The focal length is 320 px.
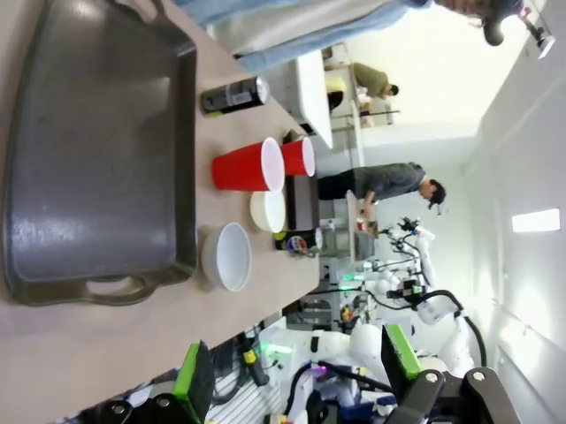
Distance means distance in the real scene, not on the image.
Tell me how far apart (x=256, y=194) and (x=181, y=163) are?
235mm

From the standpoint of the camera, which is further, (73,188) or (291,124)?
(291,124)

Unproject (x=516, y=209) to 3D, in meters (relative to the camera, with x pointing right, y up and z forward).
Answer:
(2.421, 0.074, 2.716)

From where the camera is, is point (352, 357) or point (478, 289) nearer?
point (352, 357)

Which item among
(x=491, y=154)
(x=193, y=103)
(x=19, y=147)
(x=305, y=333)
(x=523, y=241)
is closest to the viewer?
(x=19, y=147)

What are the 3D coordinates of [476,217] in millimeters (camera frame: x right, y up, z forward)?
(2778, -12, 4038)

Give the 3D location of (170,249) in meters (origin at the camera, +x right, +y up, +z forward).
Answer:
(-0.157, -0.046, 0.429)

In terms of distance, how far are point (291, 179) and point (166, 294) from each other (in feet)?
1.975

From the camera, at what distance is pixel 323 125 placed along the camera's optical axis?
153.4 centimetres

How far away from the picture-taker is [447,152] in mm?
4163

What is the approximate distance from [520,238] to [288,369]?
9.530 feet

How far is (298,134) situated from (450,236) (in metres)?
4.275

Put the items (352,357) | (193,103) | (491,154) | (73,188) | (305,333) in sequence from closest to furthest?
1. (73,188)
2. (193,103)
3. (352,357)
4. (305,333)
5. (491,154)

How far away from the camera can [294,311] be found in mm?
2824

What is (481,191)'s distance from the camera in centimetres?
377.5

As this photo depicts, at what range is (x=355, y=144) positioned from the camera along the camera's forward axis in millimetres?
3886

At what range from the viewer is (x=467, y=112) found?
12.773 ft

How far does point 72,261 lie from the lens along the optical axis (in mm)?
274

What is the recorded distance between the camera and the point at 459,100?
3.791 metres

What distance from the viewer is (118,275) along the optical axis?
13.11 inches

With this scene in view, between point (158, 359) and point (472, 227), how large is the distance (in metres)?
4.872

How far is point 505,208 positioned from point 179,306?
3697 millimetres

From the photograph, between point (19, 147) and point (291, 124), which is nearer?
point (19, 147)
